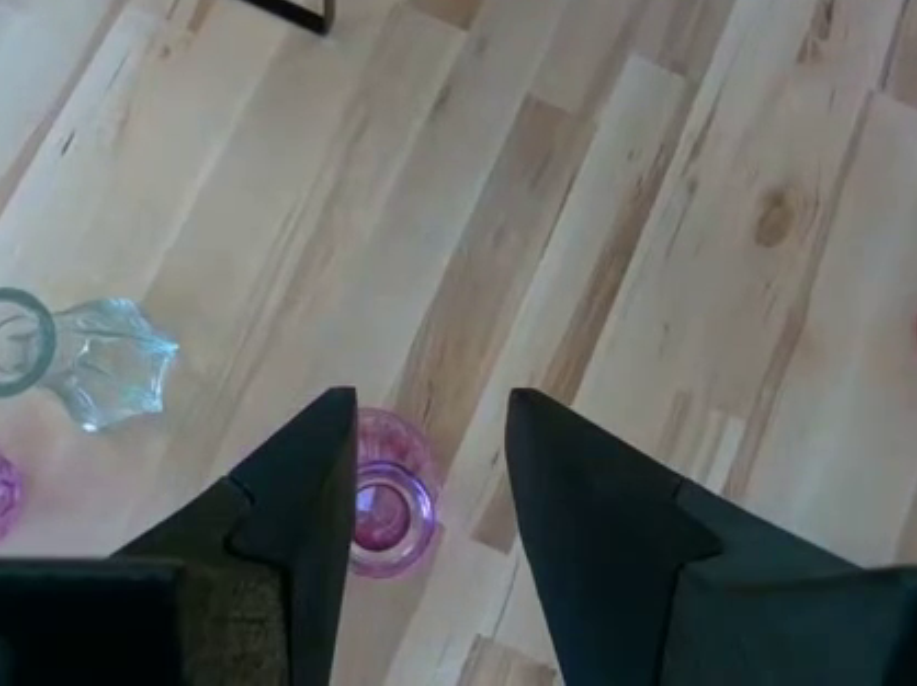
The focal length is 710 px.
**Please tell me the depth of the pink vase at (389, 516) as seen from the camera.**
21.4 centimetres

**For a straight-on approach to the pink vase at (389, 516), what lateral and vertical repositioning does the gripper need first?**
0.7 centimetres to the left, 8.0 centimetres down

